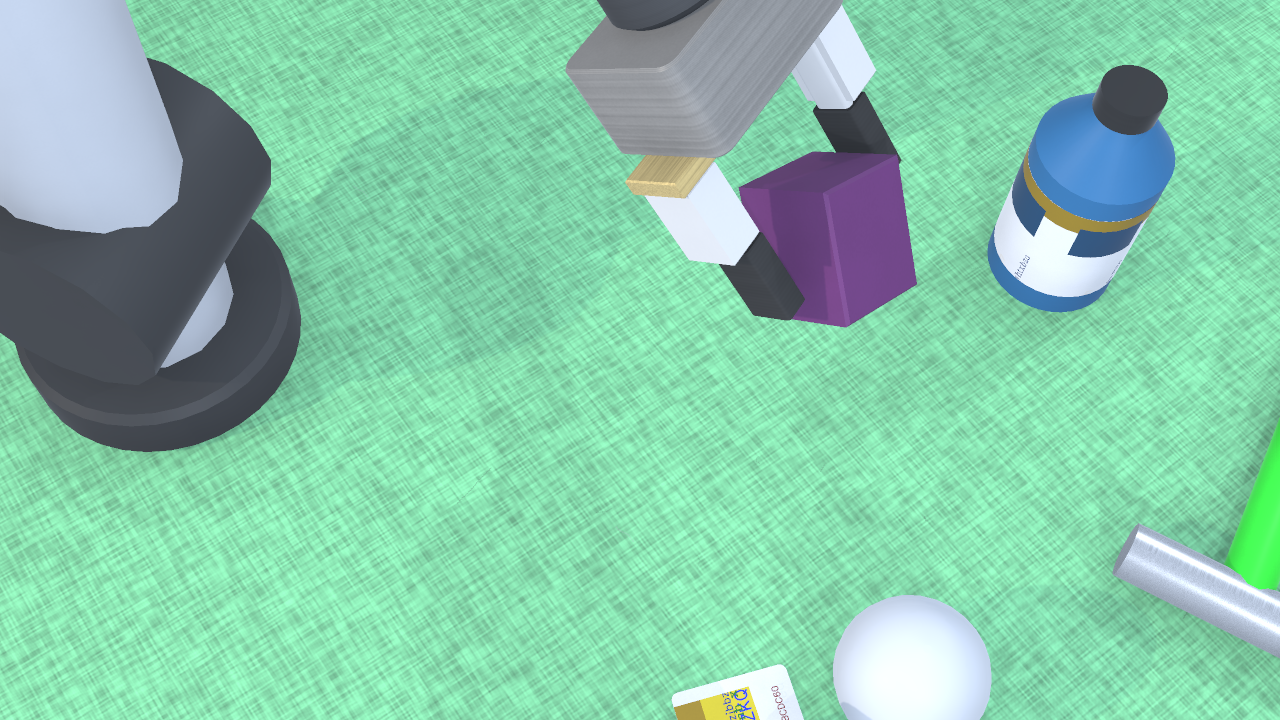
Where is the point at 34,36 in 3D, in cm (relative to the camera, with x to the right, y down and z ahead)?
(-20.5, -10.9, 48.6)

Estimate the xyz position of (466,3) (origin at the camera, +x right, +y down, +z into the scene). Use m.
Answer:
(-0.101, -0.209, 0.841)

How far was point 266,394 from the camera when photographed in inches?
27.52

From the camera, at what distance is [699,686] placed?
0.643 metres

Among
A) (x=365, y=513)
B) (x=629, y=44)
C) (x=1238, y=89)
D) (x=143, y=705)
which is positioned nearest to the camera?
(x=629, y=44)

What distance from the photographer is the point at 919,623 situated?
59.4 centimetres

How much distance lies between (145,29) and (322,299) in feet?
0.710

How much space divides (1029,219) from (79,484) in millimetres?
475

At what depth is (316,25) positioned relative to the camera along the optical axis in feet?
2.720

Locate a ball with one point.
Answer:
(911, 663)

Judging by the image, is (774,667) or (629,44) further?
(774,667)

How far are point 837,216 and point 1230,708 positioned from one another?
355 mm

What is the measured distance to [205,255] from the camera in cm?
62.2

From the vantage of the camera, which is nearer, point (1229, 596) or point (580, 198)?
point (1229, 596)

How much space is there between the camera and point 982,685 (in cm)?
59.3

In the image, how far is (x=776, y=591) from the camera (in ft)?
2.189

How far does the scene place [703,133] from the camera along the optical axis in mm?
393

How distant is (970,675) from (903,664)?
2.9cm
